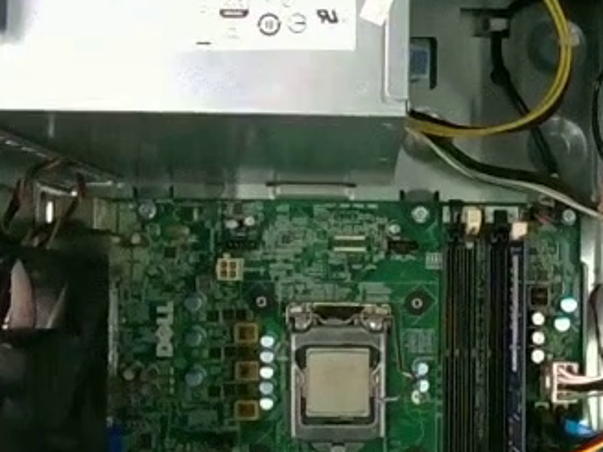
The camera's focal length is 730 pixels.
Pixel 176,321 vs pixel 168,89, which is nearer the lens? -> pixel 168,89
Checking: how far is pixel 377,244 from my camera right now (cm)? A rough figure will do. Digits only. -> 35
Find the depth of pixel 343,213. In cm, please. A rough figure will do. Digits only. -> 35
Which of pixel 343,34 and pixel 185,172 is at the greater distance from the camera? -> pixel 185,172
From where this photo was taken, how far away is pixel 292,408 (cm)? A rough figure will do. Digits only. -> 34
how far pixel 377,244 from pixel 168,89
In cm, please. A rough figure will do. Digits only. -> 16
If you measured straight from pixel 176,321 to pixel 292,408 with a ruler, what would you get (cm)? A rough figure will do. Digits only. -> 7
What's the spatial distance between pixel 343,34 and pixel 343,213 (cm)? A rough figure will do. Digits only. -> 15
